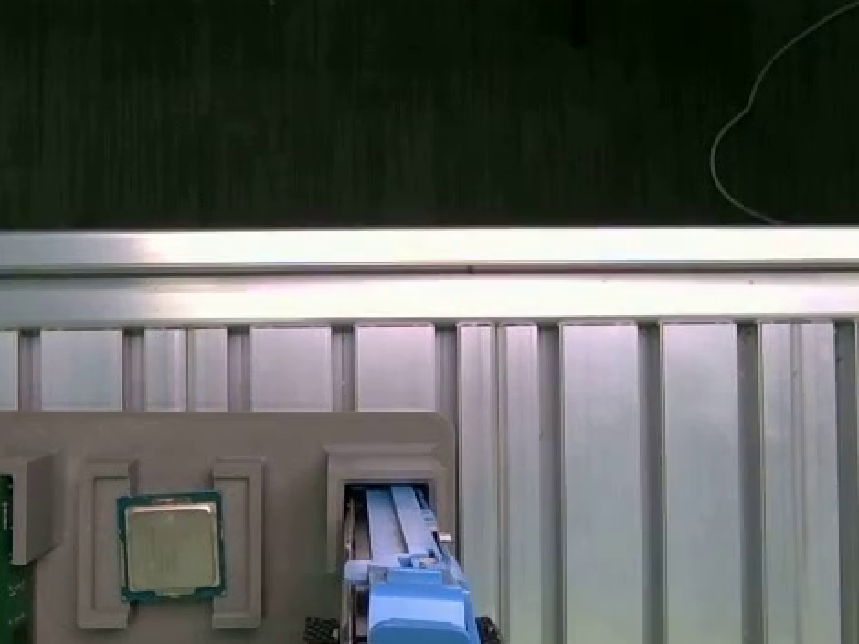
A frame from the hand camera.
Tell me the width of the processor chip at (170, 533) in the real world.
1.4 in.
For this image, determine the depth of the processor chip at (170, 533).
10.0 in.
